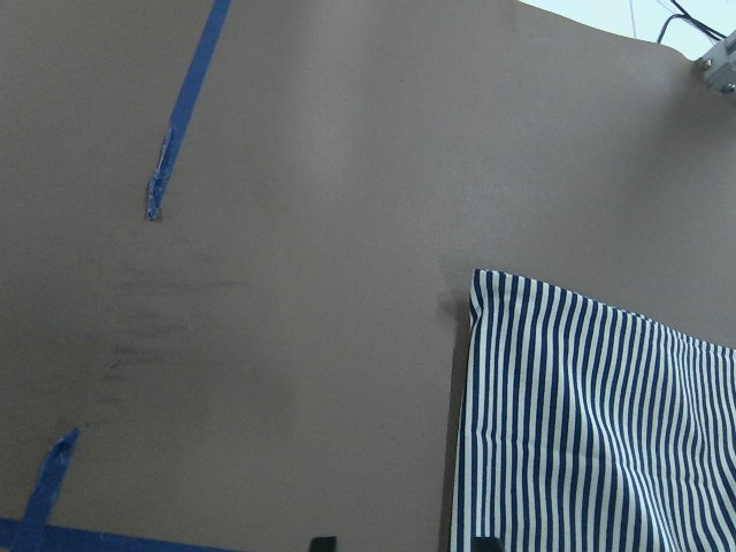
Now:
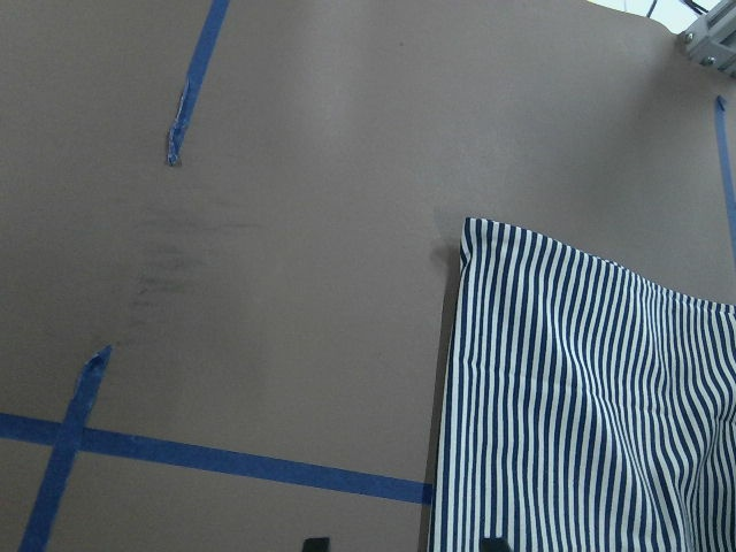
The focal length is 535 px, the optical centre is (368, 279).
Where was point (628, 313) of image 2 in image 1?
[658, 370]
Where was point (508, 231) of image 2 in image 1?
[523, 284]
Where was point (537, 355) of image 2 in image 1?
[559, 423]
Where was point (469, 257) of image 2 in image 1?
[480, 313]
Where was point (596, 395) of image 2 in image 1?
[627, 466]
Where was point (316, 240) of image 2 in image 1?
[311, 298]
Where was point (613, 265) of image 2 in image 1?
[640, 318]
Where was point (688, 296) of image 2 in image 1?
[723, 347]
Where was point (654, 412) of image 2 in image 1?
[693, 483]
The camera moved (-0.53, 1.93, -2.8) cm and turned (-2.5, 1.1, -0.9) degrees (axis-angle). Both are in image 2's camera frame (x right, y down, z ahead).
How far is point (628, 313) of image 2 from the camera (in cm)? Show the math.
Same point in image 1: (658, 370)
Lens distortion: small
Without the rotation = (658, 370) rotated by (2.5, -1.1, 0.9) degrees = (642, 350)
Disparity in y = 350 - 313 = 37 px
Pixels from centre = 350 - 279 = 71 px
Depth = (focal length × move down - pixels from centre × move ahead) / disparity = (535 × 1.93 - 71 × (-2.8)) / 37 = (1032.55 - (-198.8)) / 37 = 1231.35 / 37 = 33.3 cm
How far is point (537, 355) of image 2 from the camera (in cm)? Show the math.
Same point in image 1: (559, 423)
Lens distortion: small
Without the rotation = (559, 423) rotated by (2.5, -1.1, 0.9) degrees = (543, 400)
Disparity in y = 400 - 355 = 45 px
Pixels from centre = 400 - 279 = 121 px
Depth = (focal length × move down - pixels from centre × move ahead) / disparity = (535 × 1.93 - 121 × (-2.8)) / 45 = (1032.55 - (-338.8)) / 45 = 1371.35 / 45 = 30.5 cm
